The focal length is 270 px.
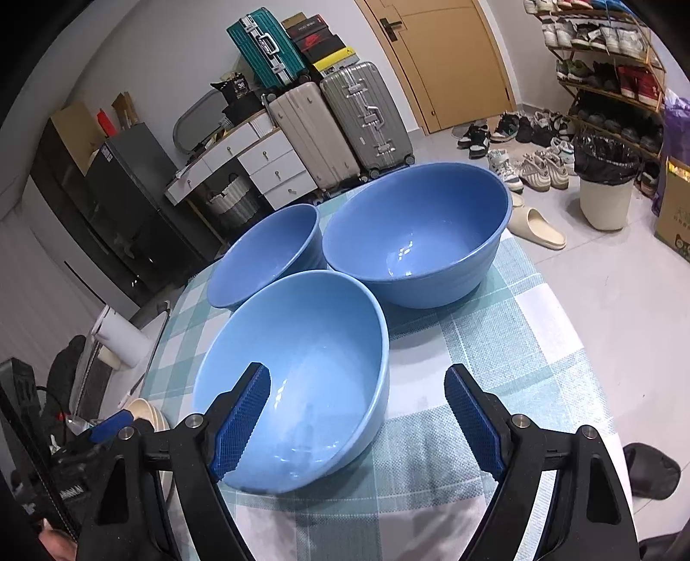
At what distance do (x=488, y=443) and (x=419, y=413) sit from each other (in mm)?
128

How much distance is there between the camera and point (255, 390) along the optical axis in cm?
9.7

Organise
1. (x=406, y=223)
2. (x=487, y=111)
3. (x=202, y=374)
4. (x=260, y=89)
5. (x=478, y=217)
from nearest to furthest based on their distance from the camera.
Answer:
(x=202, y=374)
(x=478, y=217)
(x=406, y=223)
(x=260, y=89)
(x=487, y=111)

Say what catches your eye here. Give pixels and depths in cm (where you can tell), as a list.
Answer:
- round table [518,345]: 18.2 cm
- waste bin [604,190]
- white paper roll [121,337]
- pale bowl [298,367]: 23.6 cm
- big bowl [414,229]: 28.3 cm

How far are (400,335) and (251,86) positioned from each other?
1.748m

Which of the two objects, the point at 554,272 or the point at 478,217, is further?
the point at 554,272

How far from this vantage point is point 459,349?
0.675ft

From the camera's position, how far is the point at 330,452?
0.585 feet

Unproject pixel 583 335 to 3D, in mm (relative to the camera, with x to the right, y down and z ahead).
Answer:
(591, 94, 497)

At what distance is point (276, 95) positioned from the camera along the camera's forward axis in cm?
116.0

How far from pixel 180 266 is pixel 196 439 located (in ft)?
7.695

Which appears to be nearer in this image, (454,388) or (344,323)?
(454,388)

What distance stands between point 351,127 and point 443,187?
1.367 metres

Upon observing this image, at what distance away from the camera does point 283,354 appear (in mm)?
236

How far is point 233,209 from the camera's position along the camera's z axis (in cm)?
161.2

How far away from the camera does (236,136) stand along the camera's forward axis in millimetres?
1263

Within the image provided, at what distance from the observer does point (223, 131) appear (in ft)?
4.172

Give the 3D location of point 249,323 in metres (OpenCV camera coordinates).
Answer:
(-0.096, 0.022, 0.224)
